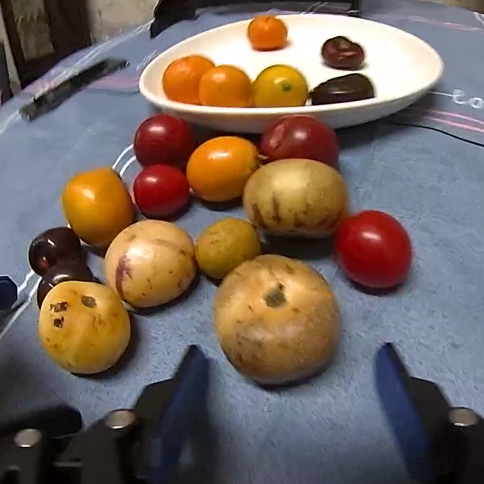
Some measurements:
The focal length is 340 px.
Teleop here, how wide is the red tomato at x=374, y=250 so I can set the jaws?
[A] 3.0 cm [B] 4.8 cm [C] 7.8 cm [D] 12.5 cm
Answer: A
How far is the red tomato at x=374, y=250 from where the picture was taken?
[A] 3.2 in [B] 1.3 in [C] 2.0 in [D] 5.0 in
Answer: D
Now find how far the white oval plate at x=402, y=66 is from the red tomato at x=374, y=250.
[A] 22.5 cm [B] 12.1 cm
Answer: A
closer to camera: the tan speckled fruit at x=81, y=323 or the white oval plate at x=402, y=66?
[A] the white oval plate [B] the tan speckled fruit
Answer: B
